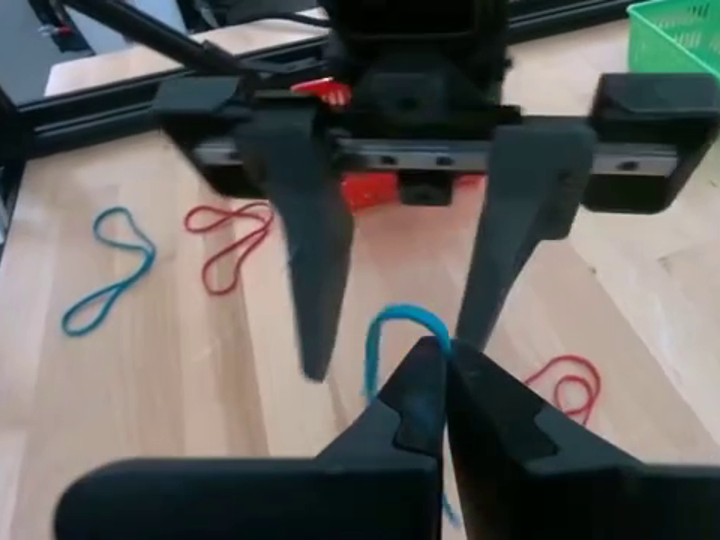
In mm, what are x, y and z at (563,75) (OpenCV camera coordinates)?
(205, -196, 472)

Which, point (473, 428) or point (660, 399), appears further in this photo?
point (660, 399)

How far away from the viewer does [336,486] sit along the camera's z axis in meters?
0.035

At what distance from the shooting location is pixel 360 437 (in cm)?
6.3

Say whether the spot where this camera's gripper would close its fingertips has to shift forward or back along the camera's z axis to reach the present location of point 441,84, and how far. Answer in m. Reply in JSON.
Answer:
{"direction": "forward", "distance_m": 0.045}

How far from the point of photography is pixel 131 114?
19.18 inches

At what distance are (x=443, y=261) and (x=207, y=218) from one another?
0.196 metres

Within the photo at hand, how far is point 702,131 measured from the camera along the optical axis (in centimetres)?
13.0

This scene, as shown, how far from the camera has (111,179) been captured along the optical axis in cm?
45.8

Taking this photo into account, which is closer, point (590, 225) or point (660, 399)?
point (660, 399)

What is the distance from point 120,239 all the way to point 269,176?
29.4 centimetres

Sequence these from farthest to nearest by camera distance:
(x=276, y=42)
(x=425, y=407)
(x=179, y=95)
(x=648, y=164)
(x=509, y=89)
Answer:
1. (x=276, y=42)
2. (x=509, y=89)
3. (x=179, y=95)
4. (x=648, y=164)
5. (x=425, y=407)

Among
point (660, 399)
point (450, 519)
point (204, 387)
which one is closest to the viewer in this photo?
point (450, 519)

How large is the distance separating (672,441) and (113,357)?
13.57 inches

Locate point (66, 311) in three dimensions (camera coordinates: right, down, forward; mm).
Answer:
(-209, 30, 365)

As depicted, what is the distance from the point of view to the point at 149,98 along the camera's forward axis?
0.508 meters

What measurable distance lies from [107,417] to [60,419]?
0.097ft

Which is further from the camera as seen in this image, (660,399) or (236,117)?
(660,399)

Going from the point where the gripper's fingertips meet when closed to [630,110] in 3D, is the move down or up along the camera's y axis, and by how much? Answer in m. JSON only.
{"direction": "up", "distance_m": 0.064}

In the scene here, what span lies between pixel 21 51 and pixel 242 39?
66.36 inches

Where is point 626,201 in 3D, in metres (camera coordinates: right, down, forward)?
(0.098, -0.025, 0.171)

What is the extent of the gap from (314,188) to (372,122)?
0.104 ft

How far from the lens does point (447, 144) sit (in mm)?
164

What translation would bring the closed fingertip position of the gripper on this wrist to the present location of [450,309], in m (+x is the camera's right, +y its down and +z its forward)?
(0.040, 0.008, 0.213)

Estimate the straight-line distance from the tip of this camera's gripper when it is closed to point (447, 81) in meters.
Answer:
0.091

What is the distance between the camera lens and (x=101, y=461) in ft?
0.953

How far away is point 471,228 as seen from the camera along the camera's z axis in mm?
362
